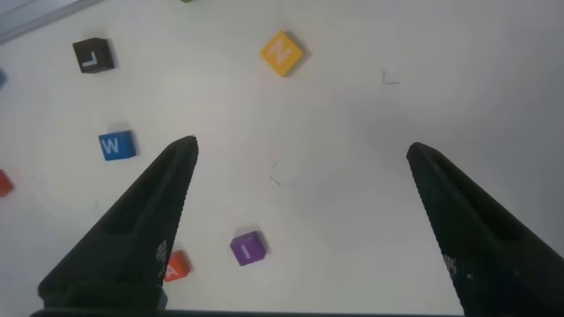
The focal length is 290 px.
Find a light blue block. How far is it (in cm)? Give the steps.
Position in the image: (116, 142)
Edge pixels: (101, 149), (133, 143)
Size in pixels = √((133 − 101)² + (149 − 143)²) = 33 px
Physical size ≈ 3.4 cm
Distance from the camera = focal length × physical size / size in pixels = 290 × 3.4 / 33 = 29.9 cm
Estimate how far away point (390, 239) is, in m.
0.300
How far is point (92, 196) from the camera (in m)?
0.350
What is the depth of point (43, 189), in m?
0.360
